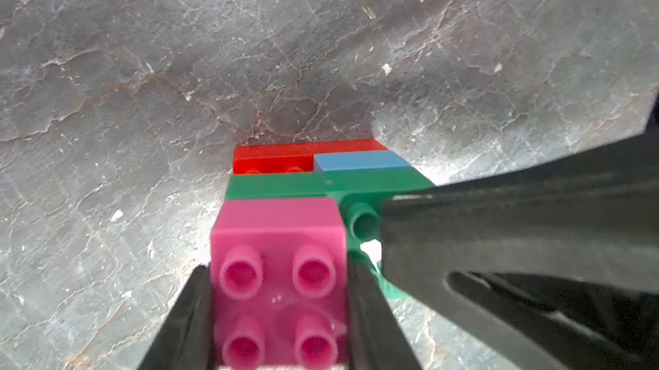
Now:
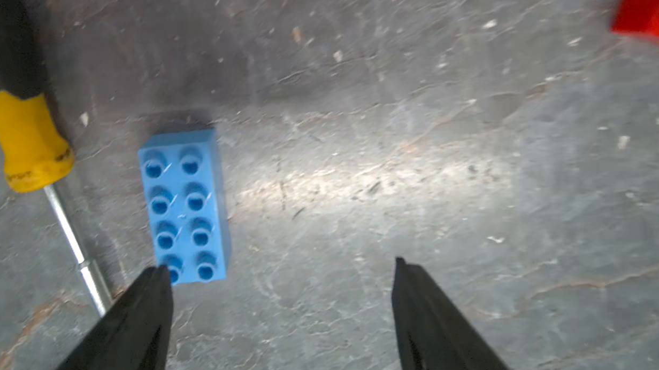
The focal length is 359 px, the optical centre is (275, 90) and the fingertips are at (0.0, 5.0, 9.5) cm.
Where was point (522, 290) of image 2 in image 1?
out of view
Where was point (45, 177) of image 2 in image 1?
out of view
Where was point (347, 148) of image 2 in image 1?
out of view
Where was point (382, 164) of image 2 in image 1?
out of view
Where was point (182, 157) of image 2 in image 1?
out of view
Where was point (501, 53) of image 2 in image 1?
[140, 238]
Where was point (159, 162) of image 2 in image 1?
out of view
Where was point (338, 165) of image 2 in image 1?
out of view
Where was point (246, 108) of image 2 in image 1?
out of view
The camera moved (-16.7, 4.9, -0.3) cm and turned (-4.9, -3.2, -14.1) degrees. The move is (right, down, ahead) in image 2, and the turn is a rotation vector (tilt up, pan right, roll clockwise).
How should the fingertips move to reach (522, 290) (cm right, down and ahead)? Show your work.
Same point in image 1: out of view, so can't triangulate
Depth by eye ≈ 18.9 cm
Right of the camera ≈ 13.1 cm
Down from the camera ≈ 9.9 cm
Offset = (right, down, depth) - fingertips = (13.1, 9.9, 18.9) - (0.0, 5.0, 9.5) = (13.1, 4.9, 9.4) cm
Between the fingers? no
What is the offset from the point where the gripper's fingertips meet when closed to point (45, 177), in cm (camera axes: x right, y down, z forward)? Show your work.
Same point in image 1: out of view, so can't triangulate
Depth by eye ≈ 15.6 cm
Right of the camera ≈ -10.0 cm
Down from the camera ≈ 3.6 cm
Offset = (right, down, depth) - fingertips = (-10.0, 3.6, 15.6) - (0.0, 5.0, 9.5) = (-10.0, -1.4, 6.1) cm
Between the fingers? no
